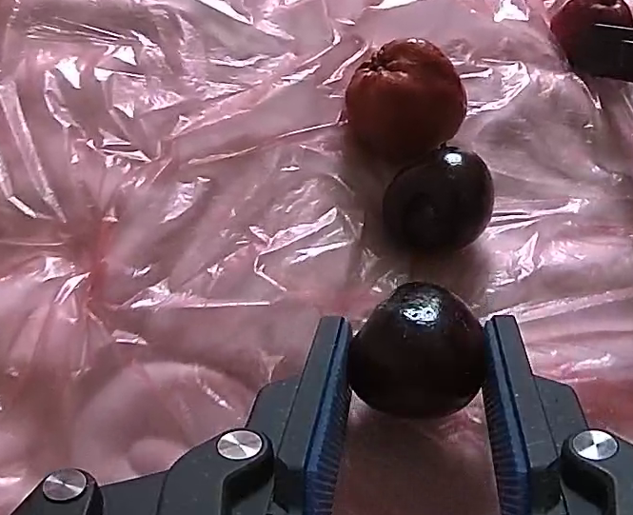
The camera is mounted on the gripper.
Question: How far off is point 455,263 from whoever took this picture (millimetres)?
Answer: 148

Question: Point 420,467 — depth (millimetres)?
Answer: 120

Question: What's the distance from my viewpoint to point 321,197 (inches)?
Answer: 6.0

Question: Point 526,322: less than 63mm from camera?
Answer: no

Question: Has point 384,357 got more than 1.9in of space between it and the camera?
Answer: yes

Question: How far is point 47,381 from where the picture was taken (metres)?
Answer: 0.112

